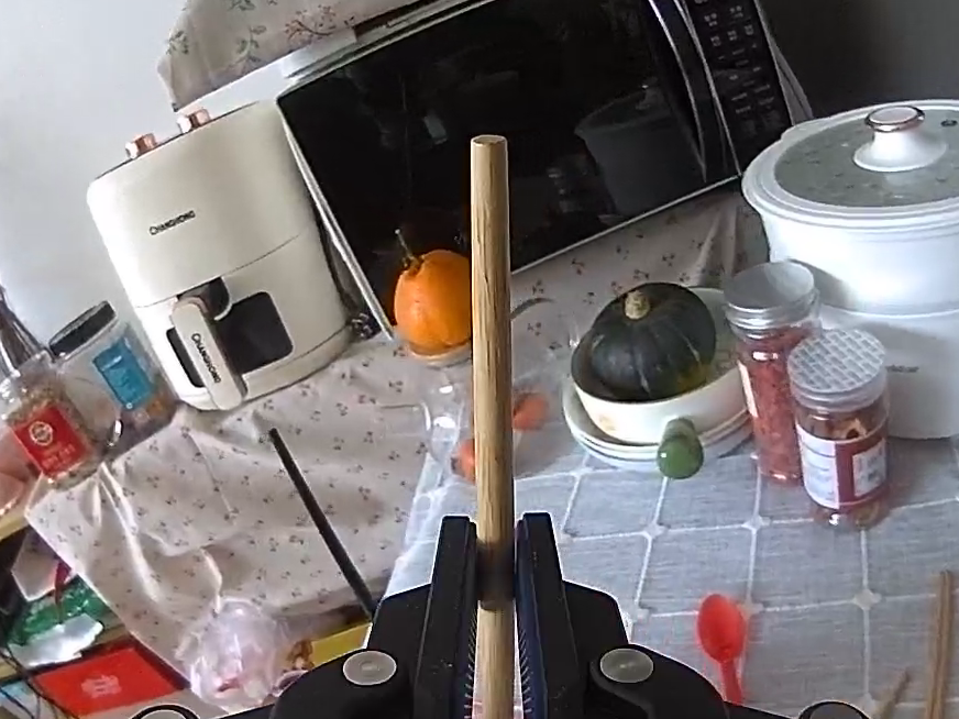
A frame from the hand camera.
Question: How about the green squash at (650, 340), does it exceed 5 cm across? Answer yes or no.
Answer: Yes.

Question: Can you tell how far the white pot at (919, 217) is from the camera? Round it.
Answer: About 31 cm.

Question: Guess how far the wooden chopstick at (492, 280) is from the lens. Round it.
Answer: About 11 cm.

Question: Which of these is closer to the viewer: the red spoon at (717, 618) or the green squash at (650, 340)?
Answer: The red spoon.

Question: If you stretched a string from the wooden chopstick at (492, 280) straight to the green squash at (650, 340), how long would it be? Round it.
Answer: About 38 cm.

